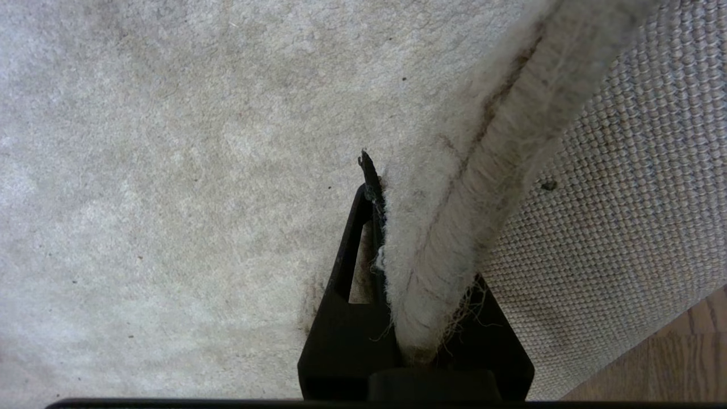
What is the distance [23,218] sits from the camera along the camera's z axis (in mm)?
334

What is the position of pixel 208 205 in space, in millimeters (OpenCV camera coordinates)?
(-123, -3, 291)

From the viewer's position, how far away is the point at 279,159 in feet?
0.845

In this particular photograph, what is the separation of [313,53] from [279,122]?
0.166 ft

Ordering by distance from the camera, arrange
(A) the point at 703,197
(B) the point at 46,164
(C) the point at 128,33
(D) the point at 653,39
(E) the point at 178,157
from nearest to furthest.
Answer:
(D) the point at 653,39 → (A) the point at 703,197 → (C) the point at 128,33 → (E) the point at 178,157 → (B) the point at 46,164

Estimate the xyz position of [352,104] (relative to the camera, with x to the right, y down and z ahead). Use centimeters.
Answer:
(-0.8, -6.4, 22.9)

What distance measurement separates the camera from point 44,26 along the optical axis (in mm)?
236

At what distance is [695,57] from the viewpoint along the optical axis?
16.5 centimetres

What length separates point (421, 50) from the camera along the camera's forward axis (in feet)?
0.680

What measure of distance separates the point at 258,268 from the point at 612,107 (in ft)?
0.893

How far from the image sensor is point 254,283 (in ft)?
1.082

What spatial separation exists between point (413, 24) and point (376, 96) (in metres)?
0.044

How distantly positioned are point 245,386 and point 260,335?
108mm

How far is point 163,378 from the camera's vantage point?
45.3cm

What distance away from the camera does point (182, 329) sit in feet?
1.280

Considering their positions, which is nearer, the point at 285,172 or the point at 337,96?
the point at 337,96

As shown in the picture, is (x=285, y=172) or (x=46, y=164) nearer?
(x=285, y=172)

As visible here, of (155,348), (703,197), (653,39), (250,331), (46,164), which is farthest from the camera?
(155,348)

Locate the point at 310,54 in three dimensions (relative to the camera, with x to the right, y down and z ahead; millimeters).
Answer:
(-32, -91, 217)

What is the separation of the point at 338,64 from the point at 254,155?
8.8 cm

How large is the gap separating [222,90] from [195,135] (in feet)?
0.141

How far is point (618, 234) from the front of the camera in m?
0.199

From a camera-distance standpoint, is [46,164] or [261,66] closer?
[261,66]
